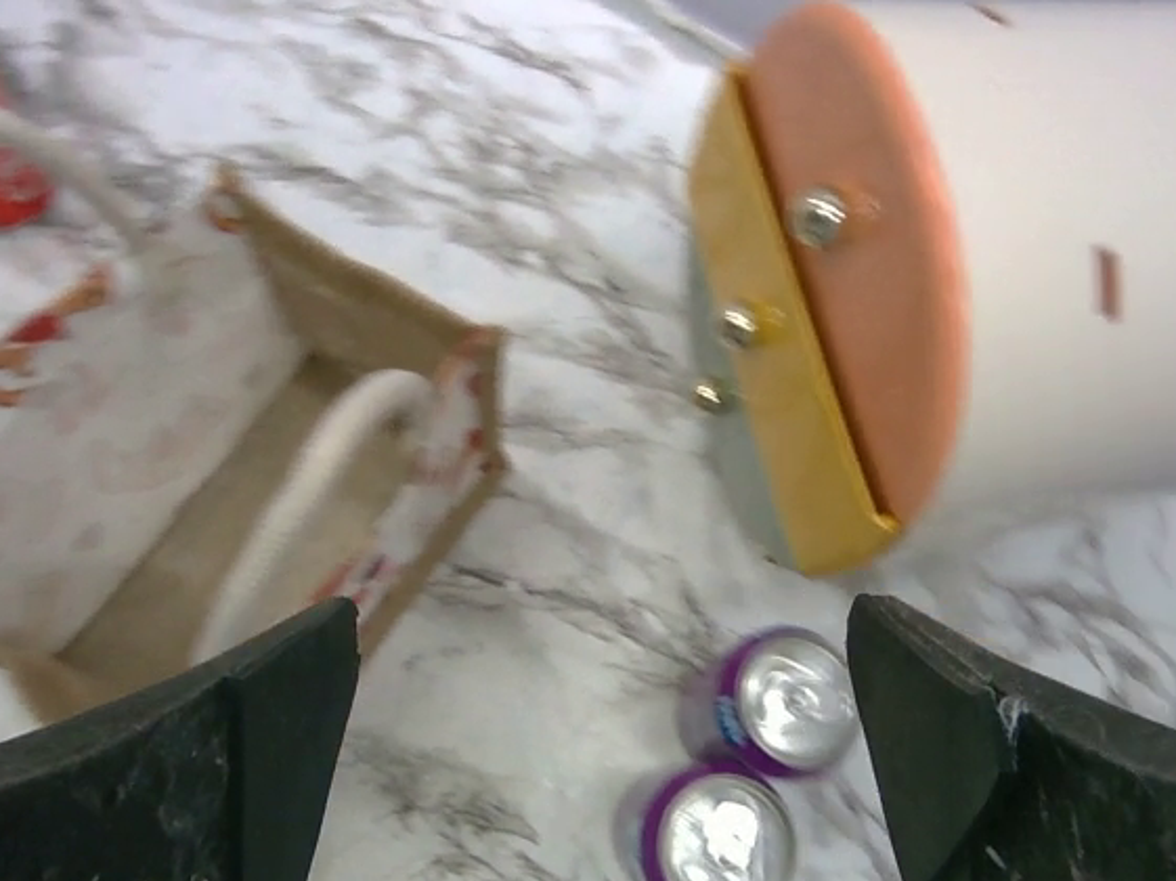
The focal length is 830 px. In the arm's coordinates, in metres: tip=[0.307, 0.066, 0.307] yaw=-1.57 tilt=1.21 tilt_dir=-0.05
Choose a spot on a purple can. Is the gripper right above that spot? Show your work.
Purple can: pixel (770, 707)
Where the gripper would land: (541, 728)
Error right in the picture ≈ 0.089 m
Error up in the picture ≈ 0.000 m
Picture right, in the arm's axes = (cos(yaw), sin(yaw)) = (cos(-1.57), sin(-1.57)) = (0.001, -1.000)
Picture up, in the arm's axes = (-sin(yaw), cos(yaw)) = (1.000, 0.001)
Move = error right × picture right + error up × picture up = 0.089 × (0.001, -1.000) + 0.000 × (1.000, 0.001) = (0.000, -0.089) m
Goal = tip + move = (0.307, 0.066) + (0.000, -0.089) = (0.307, -0.023) m
Length of the move = √(0.000² + (-0.089)²) = 0.089 m
Lined up (within 0.02 m)? 0.089 ≥ 0.02, so no
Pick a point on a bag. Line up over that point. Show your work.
Bag: pixel (248, 428)
Where the gripper would land: (541, 728)
Error right in the picture ≈ -0.163 m
Error up in the picture ≈ 0.157 m
Picture right, in the arm's axes = (cos(yaw), sin(yaw)) = (cos(-1.57), sin(-1.57)) = (0.001, -1.000)
Picture up, in the arm's axes = (-sin(yaw), cos(yaw)) = (1.000, 0.001)
Move = error right × picture right + error up × picture up = -0.163 × (0.001, -1.000) + 0.157 × (1.000, 0.001) = (0.157, 0.163) m
Goal = tip + move = (0.307, 0.066) + (0.157, 0.163) = (0.464, 0.229) m
Length of the move = √(0.157² + 0.163²) = 0.226 m
Lined up before the move (within 0.02 m)? 0.226 ≥ 0.02, so no
